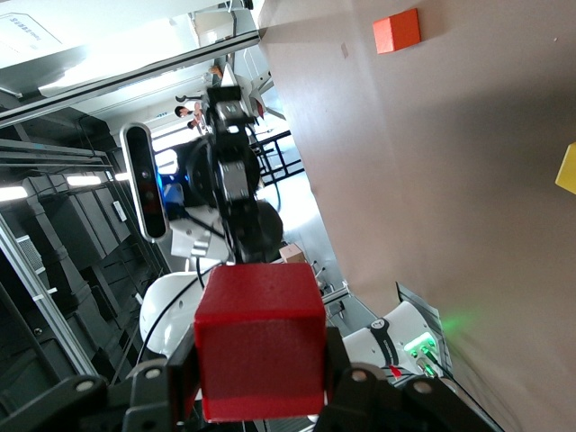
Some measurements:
Q1. Q: distance between the block at (x=260, y=343) and pixel (x=553, y=127)?
A1. 42.9 cm.

Q2. Give the depth of pixel (x=372, y=172) relative to the camera.
A2. 88.1 cm.

Q3. Depth ordering question: the orange cube at (x=397, y=30) in front of the block at (x=260, y=343) relative to the camera? (Y/N)
A3. N.

Q4. Who's closer to the camera, pixel (x=553, y=127) or pixel (x=162, y=337)?
A4. Pixel (x=553, y=127).

Q5. How far away does pixel (x=465, y=97) sit from the point where this was shot?
A5. 49.4 cm.

Q6. Is pixel (x=214, y=57) less than 300 cm from the camera? (Y/N)
A6. Y.

Q7. Of pixel (x=172, y=407) and pixel (x=491, y=357), which lies nearer to the camera?
A7. Pixel (x=172, y=407).

